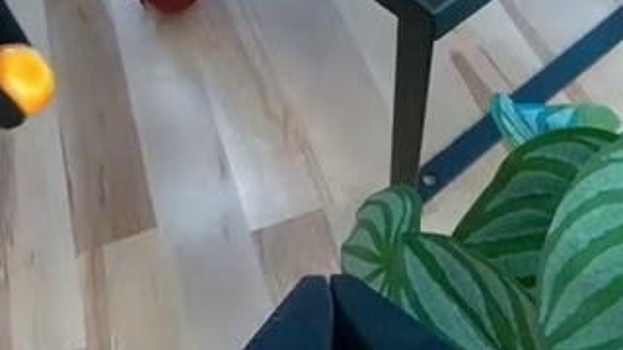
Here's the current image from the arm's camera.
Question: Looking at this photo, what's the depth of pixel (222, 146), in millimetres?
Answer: about 342 millimetres

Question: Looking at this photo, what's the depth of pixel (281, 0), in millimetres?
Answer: about 397 millimetres

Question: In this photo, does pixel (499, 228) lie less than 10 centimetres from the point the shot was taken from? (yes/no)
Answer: no

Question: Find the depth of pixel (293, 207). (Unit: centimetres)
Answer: about 31.9 centimetres

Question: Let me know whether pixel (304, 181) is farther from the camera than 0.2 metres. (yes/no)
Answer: yes

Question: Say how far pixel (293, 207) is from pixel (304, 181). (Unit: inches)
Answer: about 0.6 inches

